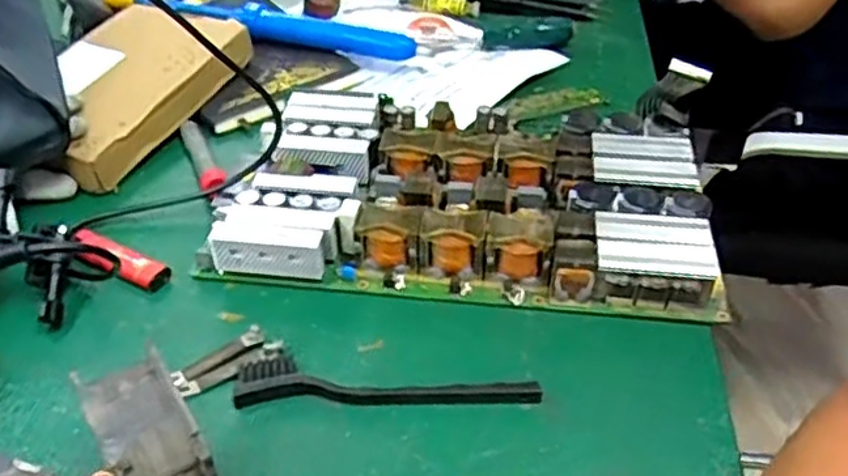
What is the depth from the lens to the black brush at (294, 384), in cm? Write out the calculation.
Edge pixels: (233, 390), (540, 386)
Physical size across the line of sight: about 17.4 cm
Size in the image = sqrt((540 - 233)^2 + (390 - 386)^2) = 307 px
Focal length: about 780 px
Depth = focal length * physical size / size in the image = 780 * 17.4 / 307 = 44.2 cm
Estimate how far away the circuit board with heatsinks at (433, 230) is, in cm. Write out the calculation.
Edge pixels: (214, 213), (715, 256)
Physical size across the line of sight: about 36.2 cm
Size in the image = sqrt((715 - 214)^2 + (256 - 213)^2) = 503 px
Depth = focal length * physical size / size in the image = 780 * 36.2 / 503 = 56.1 cm
